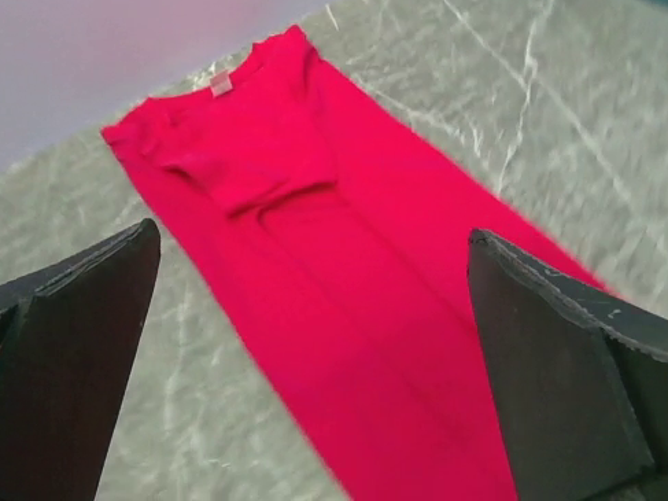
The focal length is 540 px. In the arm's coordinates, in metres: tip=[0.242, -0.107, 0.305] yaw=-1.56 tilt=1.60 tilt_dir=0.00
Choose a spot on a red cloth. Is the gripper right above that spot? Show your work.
Red cloth: pixel (324, 223)
Spot straight below the gripper: (390, 480)
Offset right in the picture ≈ -0.050 m
Offset up in the picture ≈ 0.217 m
Picture right, in the arm's axes = (cos(yaw), sin(yaw)) = (cos(-1.56), sin(-1.56)) = (0.011, -1.000)
Picture up, in the arm's axes = (-sin(yaw), cos(yaw)) = (1.000, 0.011)
Move = offset right * picture right + offset up * picture up = -0.050 * (0.011, -1.000) + 0.217 * (1.000, 0.011) = (0.216, 0.052) m
Goal = tip + move = (0.242, -0.107) + (0.216, 0.052) = (0.458, -0.055) m
Distance to move = sqrt(0.216^2 + 0.052^2) = 0.222 m
Lined up (within 0.02 m)? 0.222 >= 0.02, so no
